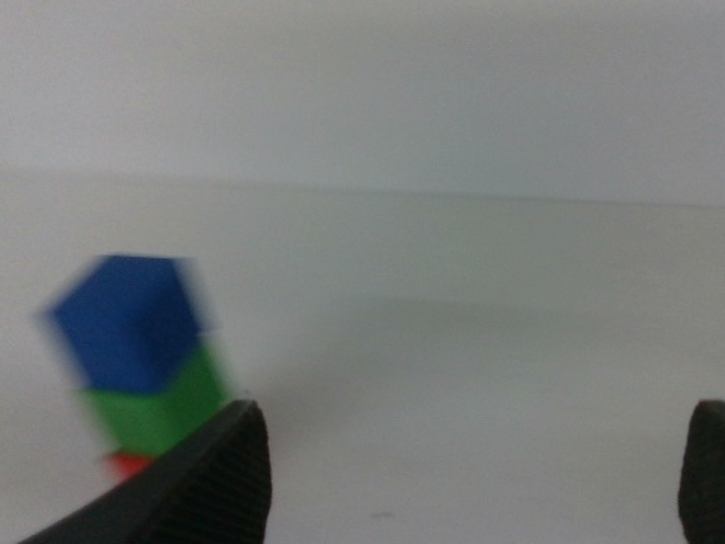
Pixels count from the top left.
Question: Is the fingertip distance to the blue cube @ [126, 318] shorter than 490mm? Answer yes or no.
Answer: Yes

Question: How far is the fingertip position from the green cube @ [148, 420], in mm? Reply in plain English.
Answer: The Euclidean distance from the gripper fingertips to the green cube @ [148, 420] is 292mm.

